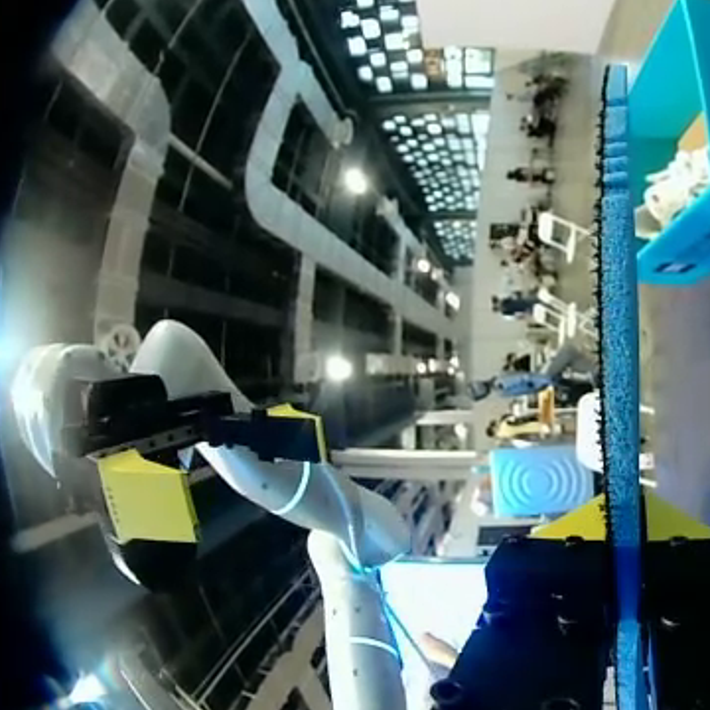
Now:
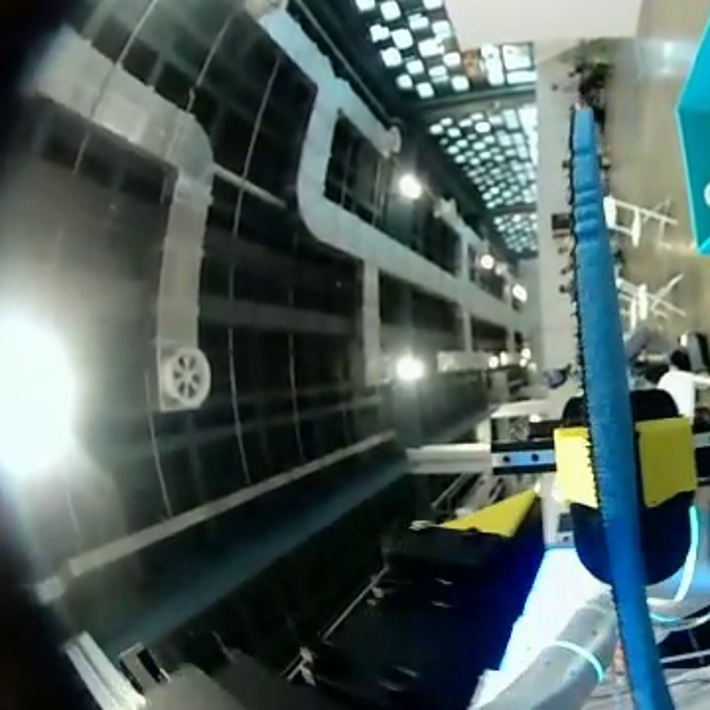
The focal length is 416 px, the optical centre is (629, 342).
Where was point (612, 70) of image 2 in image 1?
[567, 84]
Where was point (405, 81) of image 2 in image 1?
[366, 73]
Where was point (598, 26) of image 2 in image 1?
[561, 40]
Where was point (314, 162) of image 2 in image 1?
[266, 145]
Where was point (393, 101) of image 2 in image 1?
[351, 92]
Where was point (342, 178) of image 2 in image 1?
[291, 165]
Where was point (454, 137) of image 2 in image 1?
[405, 135]
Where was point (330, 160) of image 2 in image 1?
[281, 145]
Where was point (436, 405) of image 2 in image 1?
[362, 408]
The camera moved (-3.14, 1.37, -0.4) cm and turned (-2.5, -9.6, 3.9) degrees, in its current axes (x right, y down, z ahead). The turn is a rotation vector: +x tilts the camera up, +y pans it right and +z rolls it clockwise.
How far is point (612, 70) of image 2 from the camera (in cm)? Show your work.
Same point in image 1: (567, 84)
Lens distortion: too large to triangulate
Depth by eye ~ 655.8 cm
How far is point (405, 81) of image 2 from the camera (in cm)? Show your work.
Same point in image 1: (366, 73)
Lens distortion: too large to triangulate
Depth by eye ~ 568.7 cm
